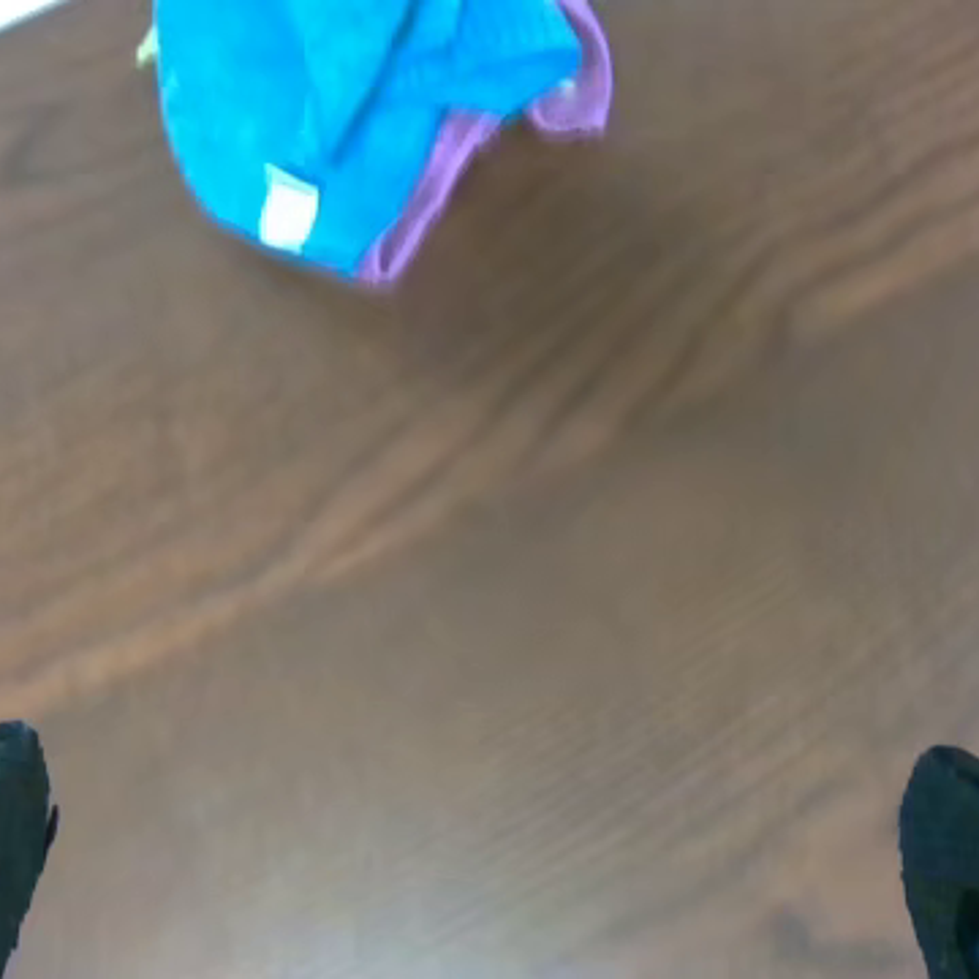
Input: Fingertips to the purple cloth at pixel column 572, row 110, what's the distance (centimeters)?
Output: 37.0 cm
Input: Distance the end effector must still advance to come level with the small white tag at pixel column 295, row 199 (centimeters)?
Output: 30.1 cm
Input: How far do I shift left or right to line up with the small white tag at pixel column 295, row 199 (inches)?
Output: left 2.9 in
